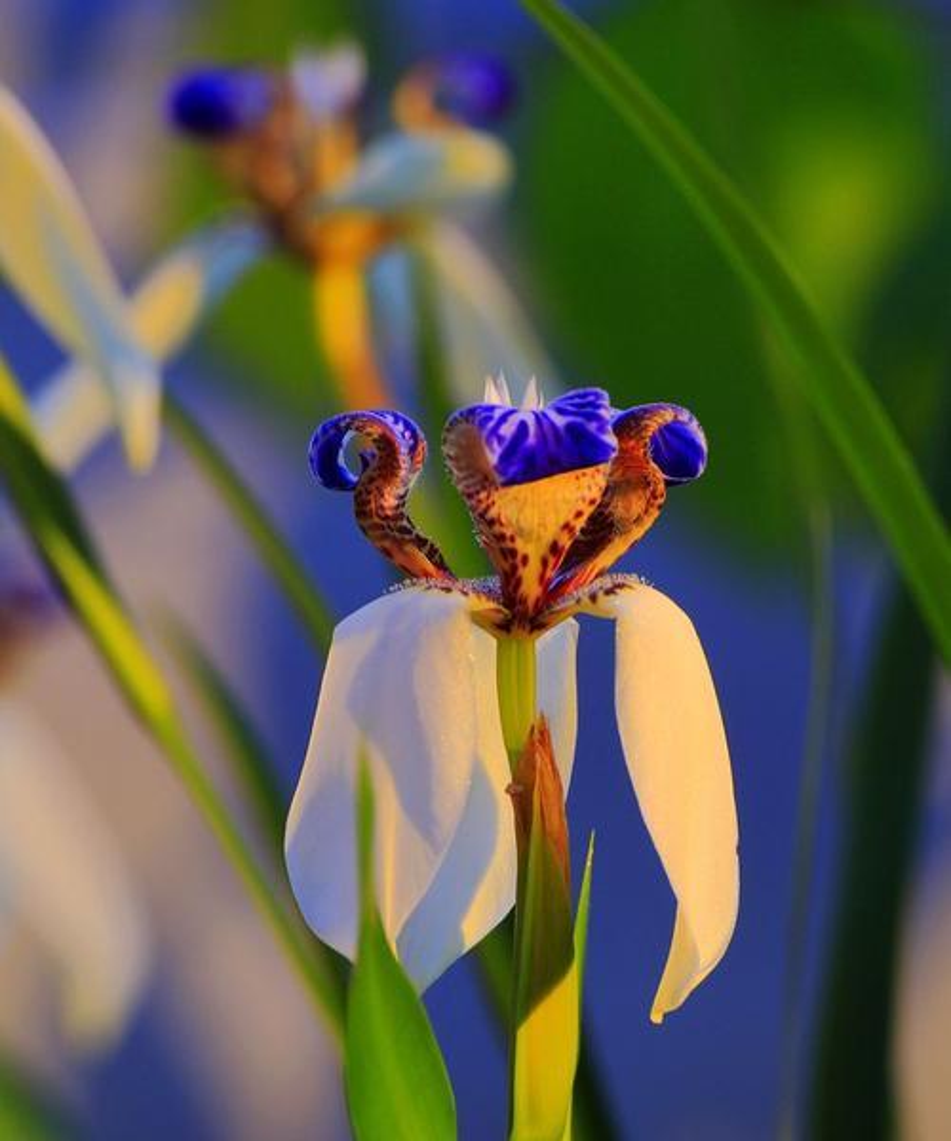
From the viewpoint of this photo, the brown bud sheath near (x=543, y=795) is 0.25 m away.
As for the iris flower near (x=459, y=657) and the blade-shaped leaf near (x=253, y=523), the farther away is the blade-shaped leaf.
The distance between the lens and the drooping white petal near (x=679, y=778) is 0.25 m.
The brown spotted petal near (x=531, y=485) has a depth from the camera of 0.27 m.
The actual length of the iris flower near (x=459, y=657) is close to 0.06 m.
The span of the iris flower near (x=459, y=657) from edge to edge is 0.04 m.
